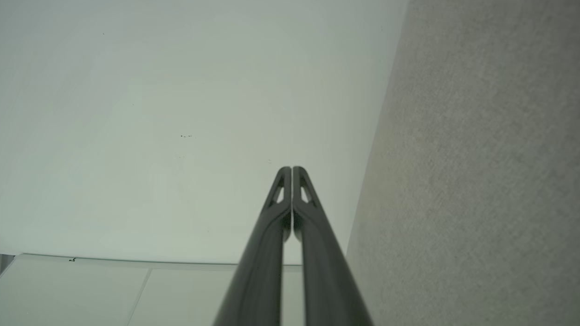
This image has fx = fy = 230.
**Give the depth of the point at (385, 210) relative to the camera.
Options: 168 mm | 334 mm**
334 mm

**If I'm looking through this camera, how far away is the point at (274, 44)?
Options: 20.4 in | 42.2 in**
20.4 in

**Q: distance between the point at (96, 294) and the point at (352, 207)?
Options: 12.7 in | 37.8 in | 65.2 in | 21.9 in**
37.8 in

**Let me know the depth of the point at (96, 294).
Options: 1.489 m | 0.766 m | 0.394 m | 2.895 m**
0.766 m

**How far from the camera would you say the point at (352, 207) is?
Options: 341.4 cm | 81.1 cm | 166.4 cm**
81.1 cm

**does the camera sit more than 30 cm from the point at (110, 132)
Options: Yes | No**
Yes

